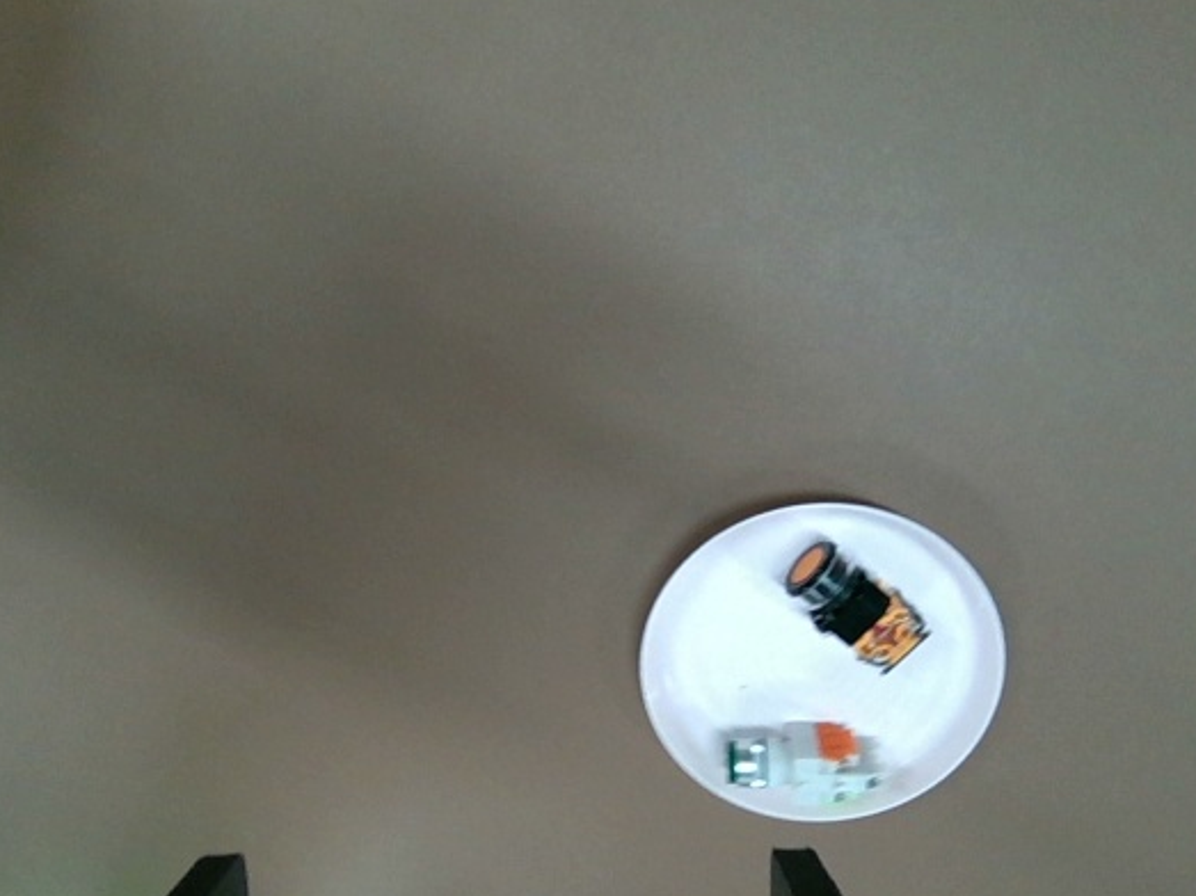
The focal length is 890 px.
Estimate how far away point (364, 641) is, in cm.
51.6
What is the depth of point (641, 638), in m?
0.492
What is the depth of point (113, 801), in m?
0.582
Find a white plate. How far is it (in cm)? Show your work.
Location: (732, 657)
Opposite edges: (641, 661), (1005, 661)
Size in pixels = 1005 − 641 = 364 px
Real size ≈ 18.9 cm
Depth = focal length × real size ÷ size in pixels = 890 × 18.9 ÷ 364 = 46.2 cm
